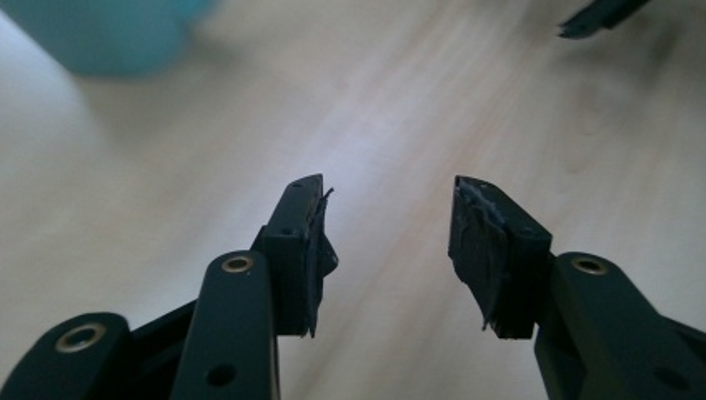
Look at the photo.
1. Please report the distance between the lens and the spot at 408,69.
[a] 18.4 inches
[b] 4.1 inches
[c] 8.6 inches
[c]
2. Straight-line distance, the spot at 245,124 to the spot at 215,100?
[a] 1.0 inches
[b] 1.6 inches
[a]
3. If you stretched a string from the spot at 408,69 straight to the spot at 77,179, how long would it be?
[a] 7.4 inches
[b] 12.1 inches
[a]
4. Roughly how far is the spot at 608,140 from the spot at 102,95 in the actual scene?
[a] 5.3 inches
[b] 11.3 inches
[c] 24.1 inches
[b]
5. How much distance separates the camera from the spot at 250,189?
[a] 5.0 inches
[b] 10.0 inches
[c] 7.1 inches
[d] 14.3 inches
[c]
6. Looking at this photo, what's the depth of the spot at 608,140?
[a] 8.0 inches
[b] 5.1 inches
[a]
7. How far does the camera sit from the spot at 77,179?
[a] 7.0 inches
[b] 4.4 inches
[a]
